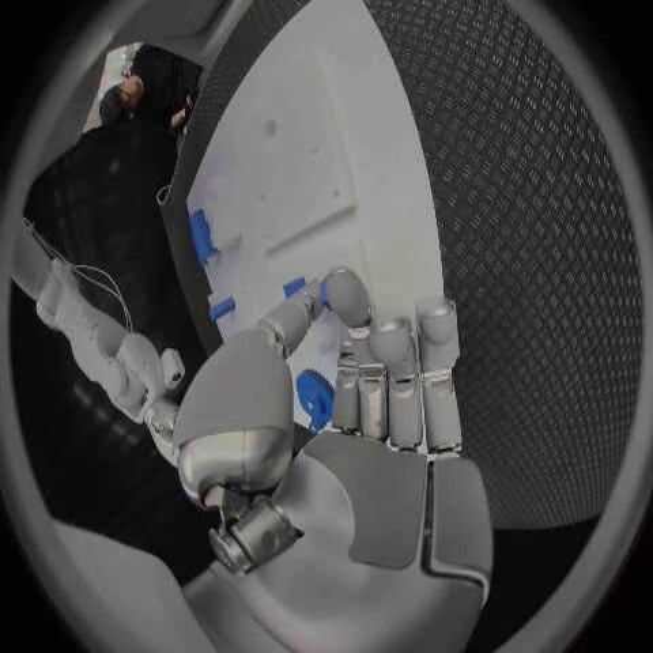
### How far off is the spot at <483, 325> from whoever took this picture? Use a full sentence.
The spot at <483, 325> lies at roughly 10.1cm from the camera.

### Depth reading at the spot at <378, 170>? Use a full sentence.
The depth of the spot at <378, 170> is 10.2cm.

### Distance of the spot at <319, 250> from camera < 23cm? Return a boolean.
True

